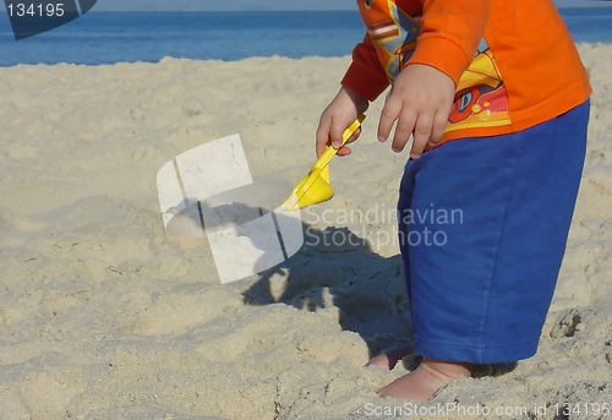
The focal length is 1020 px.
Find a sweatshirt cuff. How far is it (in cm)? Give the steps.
Position in the image: (441, 56)
Endpoints: (416, 47), (468, 66)
Span in the image = √((468 − 416)² + (66 − 47)²) = 55 px
Physical span ≈ 6.5 cm
Depth = focal length × physical span / span in the image = 1020 × 6.5 / 55 = 120.5 cm
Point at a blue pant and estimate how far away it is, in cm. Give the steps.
Position in the image: (488, 239)
Endpoints: (444, 359), (528, 129)
Span in the image = √((528 − 444)² + (359 − 129)²) = 245 px
Physical span ≈ 32.6 cm
Depth = focal length × physical span / span in the image = 1020 × 32.6 / 245 = 135.7 cm
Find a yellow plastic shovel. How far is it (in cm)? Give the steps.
Position in the image: (318, 176)
Endpoints: (293, 210), (362, 114)
Span in the image = √((362 − 293)² + (210 − 114)²) = 118 px
Physical span ≈ 16.3 cm
Depth = focal length × physical span / span in the image = 1020 × 16.3 / 118 = 140.9 cm
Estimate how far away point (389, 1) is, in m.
1.337
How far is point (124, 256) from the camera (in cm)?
182.2
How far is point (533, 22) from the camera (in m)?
1.319
